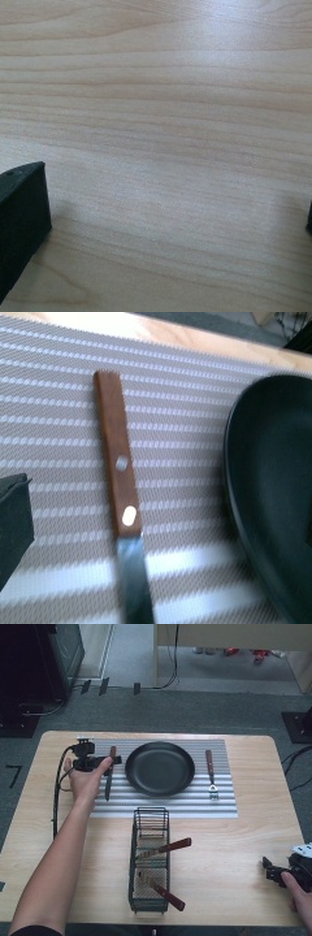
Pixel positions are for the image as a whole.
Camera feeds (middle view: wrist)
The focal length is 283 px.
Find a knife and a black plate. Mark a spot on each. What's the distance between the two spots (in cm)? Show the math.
Knife: at (123, 507), depth ~ 14.2 cm
Black plate: at (283, 462), depth ~ 20.0 cm
Offset across the image ~ 11.3 cm
Depth offset = 20.0 - 14.2 = 5.8 cm
Distance = sqrt(offset across the image**2 + depth offset**2) = sqrt(11.3**2 + 5.8**2) = 12.7 cm
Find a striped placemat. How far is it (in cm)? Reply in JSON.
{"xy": [29, 435], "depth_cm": 14.8}
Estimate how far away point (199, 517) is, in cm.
16.4
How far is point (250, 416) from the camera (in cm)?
18.8
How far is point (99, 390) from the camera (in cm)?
16.8
